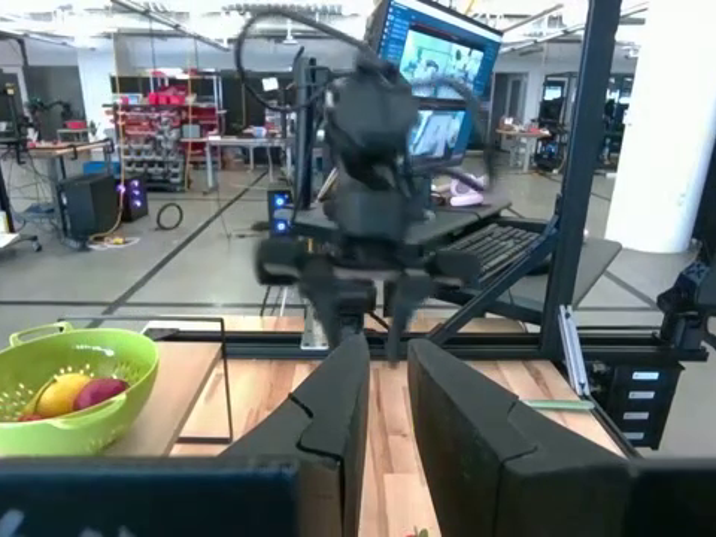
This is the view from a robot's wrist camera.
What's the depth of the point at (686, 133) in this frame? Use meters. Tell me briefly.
The point at (686, 133) lies at roughly 3.24 m from the camera.
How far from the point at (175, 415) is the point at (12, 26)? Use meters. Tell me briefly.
Going straight from the point at (12, 26) to the point at (175, 415) covers 4.87 m.
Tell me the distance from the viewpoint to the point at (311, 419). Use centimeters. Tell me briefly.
The point at (311, 419) appears at a camera distance of 7 cm.
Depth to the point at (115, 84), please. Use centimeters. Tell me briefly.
The range from the camera to the point at (115, 84) is 415 cm.
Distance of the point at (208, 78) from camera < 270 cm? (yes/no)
no
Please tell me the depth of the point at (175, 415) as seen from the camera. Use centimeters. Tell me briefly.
Seen from the camera, the point at (175, 415) lies at a depth of 47 cm.
